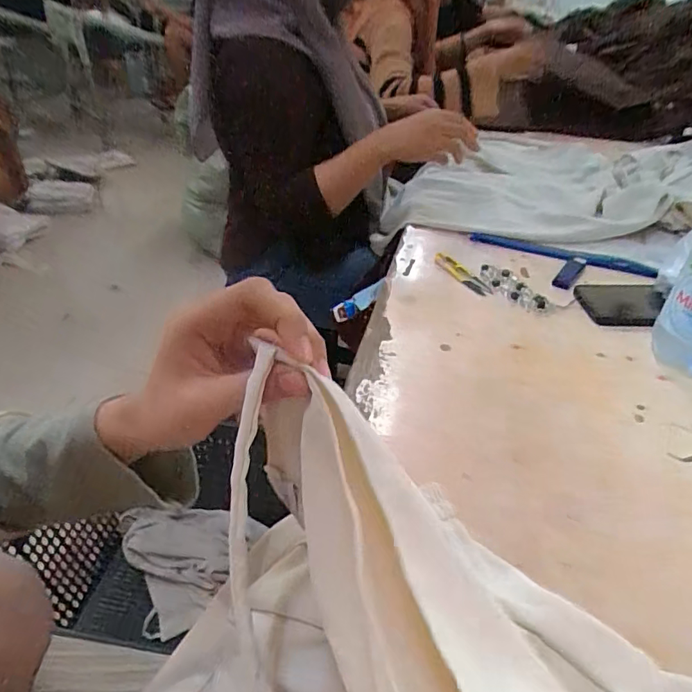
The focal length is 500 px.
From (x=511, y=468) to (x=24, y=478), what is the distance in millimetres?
347

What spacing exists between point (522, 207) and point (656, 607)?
0.581 metres

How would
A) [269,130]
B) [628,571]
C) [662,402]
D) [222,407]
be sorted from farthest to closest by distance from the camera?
[269,130] → [662,402] → [628,571] → [222,407]

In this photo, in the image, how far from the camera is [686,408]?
0.462 m

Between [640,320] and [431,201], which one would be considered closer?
[640,320]

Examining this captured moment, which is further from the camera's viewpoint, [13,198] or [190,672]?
[13,198]

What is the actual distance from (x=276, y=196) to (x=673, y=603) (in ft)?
2.707

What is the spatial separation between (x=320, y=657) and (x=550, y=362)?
361 mm

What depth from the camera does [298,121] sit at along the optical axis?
706mm

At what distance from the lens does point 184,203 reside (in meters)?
2.202

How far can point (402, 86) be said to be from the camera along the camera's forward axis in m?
0.979

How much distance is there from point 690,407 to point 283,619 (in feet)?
1.344

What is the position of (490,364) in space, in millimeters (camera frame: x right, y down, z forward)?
(148, 19, 513)

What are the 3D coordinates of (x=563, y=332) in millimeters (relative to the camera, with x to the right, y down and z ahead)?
(239, -15, 548)

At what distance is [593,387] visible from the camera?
0.480 metres

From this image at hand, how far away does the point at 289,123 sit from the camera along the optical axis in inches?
28.96

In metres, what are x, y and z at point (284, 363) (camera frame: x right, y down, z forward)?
(-0.027, 0.008, 0.224)

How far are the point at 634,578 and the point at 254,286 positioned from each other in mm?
321

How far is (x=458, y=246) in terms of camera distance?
0.716 meters

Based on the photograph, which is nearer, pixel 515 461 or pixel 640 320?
pixel 515 461

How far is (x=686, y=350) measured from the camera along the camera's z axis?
48.6 centimetres

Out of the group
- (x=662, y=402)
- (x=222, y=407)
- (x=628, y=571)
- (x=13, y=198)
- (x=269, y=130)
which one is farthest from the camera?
(x=13, y=198)

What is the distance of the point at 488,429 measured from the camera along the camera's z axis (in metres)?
0.438
